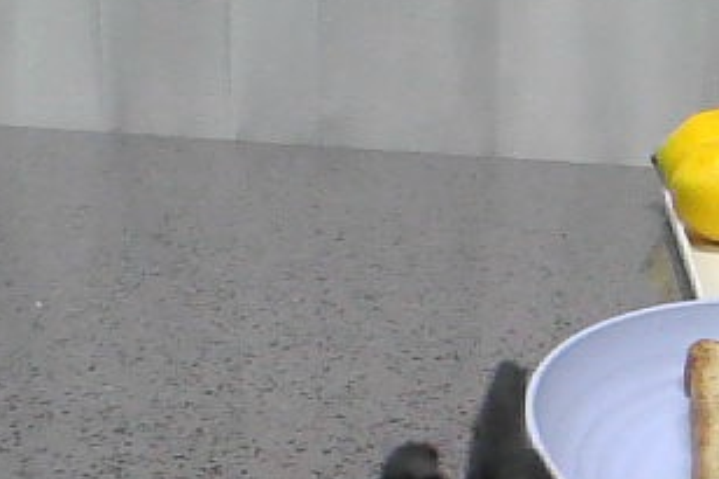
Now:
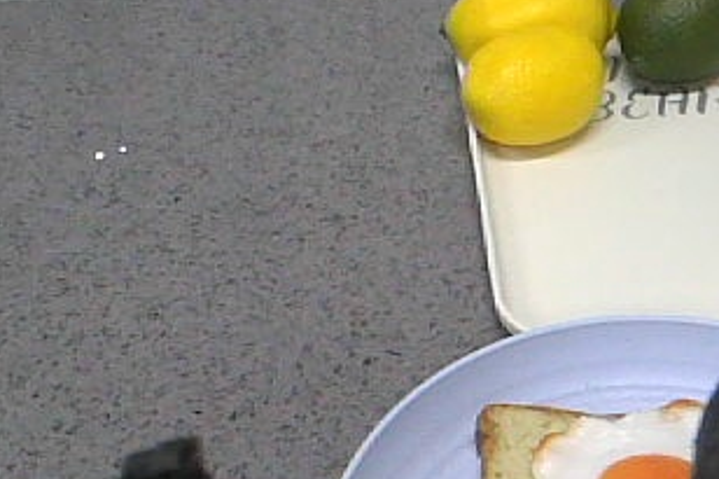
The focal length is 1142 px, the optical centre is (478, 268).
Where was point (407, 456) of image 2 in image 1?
[618, 364]
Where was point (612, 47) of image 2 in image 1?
out of view
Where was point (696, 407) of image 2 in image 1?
out of view
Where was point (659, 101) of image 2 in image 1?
out of view
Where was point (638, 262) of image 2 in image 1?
out of view
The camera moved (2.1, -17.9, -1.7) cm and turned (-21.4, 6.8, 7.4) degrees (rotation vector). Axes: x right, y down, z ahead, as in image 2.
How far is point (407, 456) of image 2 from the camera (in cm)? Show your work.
Same point in image 1: (618, 364)
Lens distortion: small
Without the rotation = (618, 364) rotated by (21.4, -6.8, -7.4) degrees = (467, -82)
Disparity in y = -82 - 456 = -538 px
Pixels from centre = -82 - 268 = -350 px
Depth = (focal length * move down - pixels from centre * move ahead) / disparity = (1142 * (-17.9) - (-350) * (-1.7)) / (-538) = (-20441.8 - 595) / (-538) = -21036.8 / (-538) = 39.1 cm
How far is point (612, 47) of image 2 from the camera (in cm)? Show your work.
Same point in image 1: out of view, so can't triangulate
Depth: about 64.1 cm
